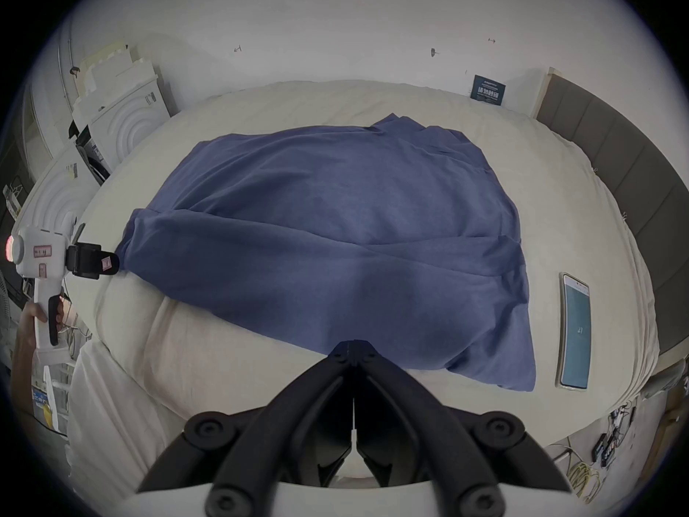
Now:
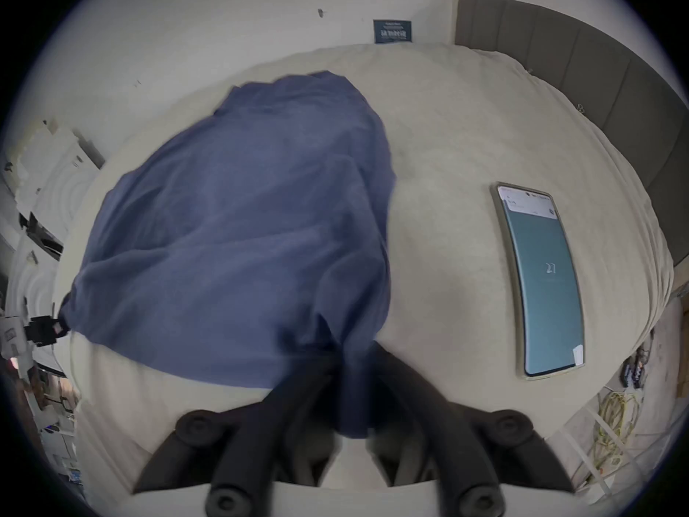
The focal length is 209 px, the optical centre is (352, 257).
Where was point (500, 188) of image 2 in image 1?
[564, 276]
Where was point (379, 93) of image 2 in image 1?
[501, 173]
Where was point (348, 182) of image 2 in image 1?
[498, 250]
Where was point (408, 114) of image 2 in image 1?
[521, 202]
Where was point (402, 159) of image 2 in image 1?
[520, 241]
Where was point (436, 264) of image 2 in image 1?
[531, 313]
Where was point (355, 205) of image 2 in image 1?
[503, 267]
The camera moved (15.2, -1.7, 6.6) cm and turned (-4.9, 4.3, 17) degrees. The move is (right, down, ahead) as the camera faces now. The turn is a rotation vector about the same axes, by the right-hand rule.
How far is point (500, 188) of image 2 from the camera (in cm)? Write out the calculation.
Match in image 1: (564, 276)
Lens distortion: too large to triangulate
Depth ≈ 15.5 cm
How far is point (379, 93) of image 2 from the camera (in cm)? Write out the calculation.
Match in image 1: (501, 173)
Lens distortion: too large to triangulate
Depth ≈ 23.5 cm
